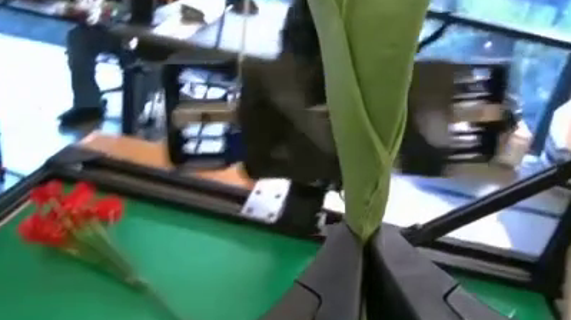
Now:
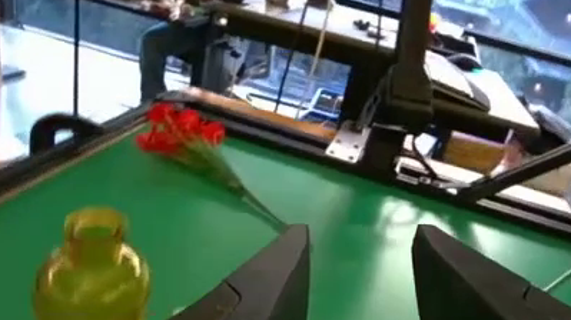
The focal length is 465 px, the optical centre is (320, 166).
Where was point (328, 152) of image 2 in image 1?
[245, 210]
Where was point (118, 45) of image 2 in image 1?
[44, 36]
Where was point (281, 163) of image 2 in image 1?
[192, 231]
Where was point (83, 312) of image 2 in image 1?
out of view
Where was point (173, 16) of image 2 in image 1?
[92, 20]
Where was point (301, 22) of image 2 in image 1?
[216, 44]
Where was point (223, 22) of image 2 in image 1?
[133, 45]
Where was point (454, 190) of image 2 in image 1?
hidden
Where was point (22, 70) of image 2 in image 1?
out of view
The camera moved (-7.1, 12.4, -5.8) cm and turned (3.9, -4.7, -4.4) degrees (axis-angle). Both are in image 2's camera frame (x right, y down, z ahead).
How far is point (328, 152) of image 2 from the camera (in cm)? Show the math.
Same point in image 1: (245, 210)
Lens distortion: small
Without the rotation = (245, 210) rotated by (-3.9, 4.7, 4.4) degrees = (279, 237)
Shift in y = 237 − 152 = 85 px
Pixels from centre = 237 − 166 = 71 px
Depth = (focal length × move down − pixels from centre × move ahead) / shift = (465 × 12.4 − 71 × (-5.8)) / 85 = (5766 − (-411.8)) / 85 = 6177.8 / 85 = 72.7 cm
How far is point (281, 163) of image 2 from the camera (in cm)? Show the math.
Same point in image 1: (192, 231)
Lens distortion: small
Without the rotation = (192, 231) rotated by (-3.9, 4.7, 4.4) degrees = (225, 253)
Shift in y = 253 − 163 = 90 px
Pixels from centre = 253 − 166 = 87 px
Depth = (focal length × move down − pixels from centre × move ahead) / shift = (465 × 12.4 − 87 × (-5.8)) / 90 = (5766 − (-504.6)) / 90 = 6270.6 / 90 = 69.7 cm
